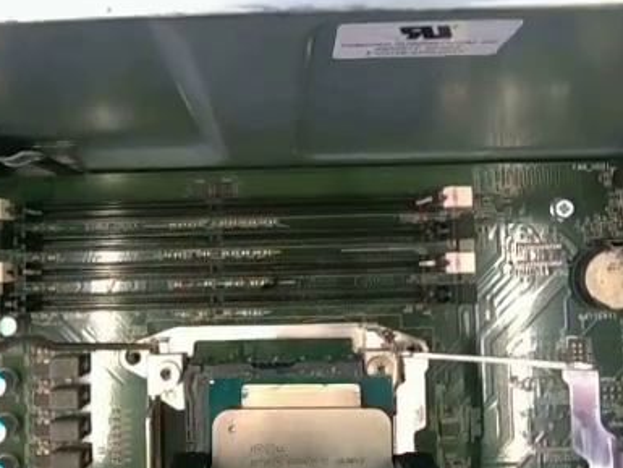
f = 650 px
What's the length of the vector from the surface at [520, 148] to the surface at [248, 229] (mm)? 93 mm
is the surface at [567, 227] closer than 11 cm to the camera no
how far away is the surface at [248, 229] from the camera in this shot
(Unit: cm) 22 cm
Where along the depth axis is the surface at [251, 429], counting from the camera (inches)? 6 in
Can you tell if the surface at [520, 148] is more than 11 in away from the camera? no
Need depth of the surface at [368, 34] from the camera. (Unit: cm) 11 cm
